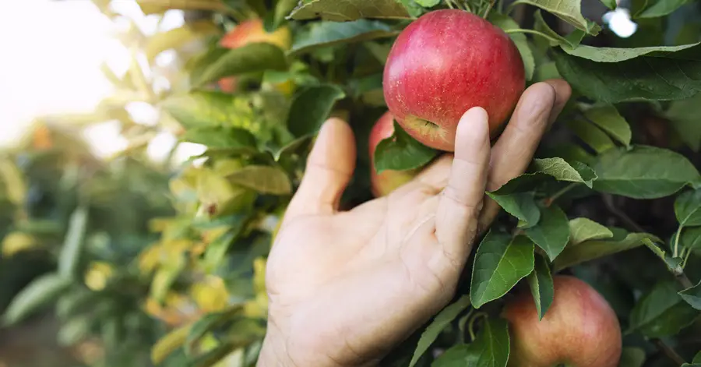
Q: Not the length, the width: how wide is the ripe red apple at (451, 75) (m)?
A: 0.070
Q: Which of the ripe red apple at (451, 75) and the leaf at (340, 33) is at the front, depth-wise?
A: ripe red apple
